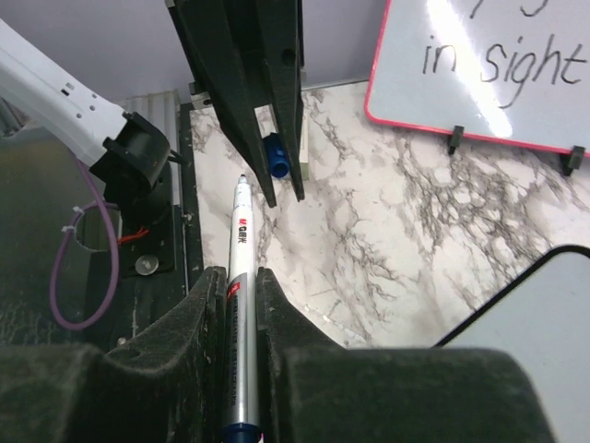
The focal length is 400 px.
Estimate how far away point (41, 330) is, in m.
0.471
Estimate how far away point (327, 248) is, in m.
0.509
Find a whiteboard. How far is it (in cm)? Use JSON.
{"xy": [541, 89], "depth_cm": 53.1}
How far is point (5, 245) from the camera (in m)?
0.555
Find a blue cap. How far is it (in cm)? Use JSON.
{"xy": [276, 154], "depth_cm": 23.2}
